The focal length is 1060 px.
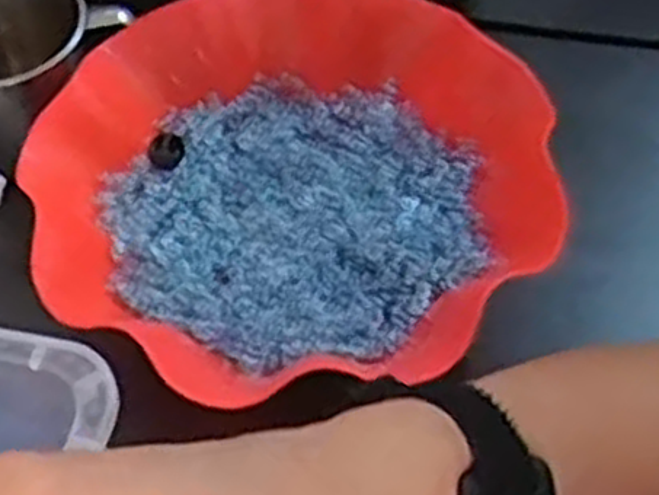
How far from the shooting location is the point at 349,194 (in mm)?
493

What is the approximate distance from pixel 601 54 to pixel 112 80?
0.858 feet

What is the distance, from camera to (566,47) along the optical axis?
1.895 feet

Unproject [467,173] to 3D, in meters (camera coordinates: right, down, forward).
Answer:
(0.063, -0.034, 0.488)

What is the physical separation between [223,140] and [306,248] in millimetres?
79

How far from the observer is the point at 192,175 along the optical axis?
503mm

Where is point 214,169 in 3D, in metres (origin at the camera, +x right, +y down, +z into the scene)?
(-0.056, -0.038, 0.507)

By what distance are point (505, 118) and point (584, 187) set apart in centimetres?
7.4

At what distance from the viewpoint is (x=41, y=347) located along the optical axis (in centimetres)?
29.9

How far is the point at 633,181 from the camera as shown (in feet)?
1.73

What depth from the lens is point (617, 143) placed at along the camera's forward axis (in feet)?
1.76

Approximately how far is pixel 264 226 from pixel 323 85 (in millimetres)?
89

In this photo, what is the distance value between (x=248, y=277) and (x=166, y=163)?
0.07m

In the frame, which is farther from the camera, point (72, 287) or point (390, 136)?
point (390, 136)

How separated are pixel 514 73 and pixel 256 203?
0.13 metres

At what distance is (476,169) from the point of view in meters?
0.49

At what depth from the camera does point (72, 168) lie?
18.72 inches

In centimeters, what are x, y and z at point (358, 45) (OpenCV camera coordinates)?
(1.4, -10.0, 52.1)

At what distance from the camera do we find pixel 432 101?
507 mm
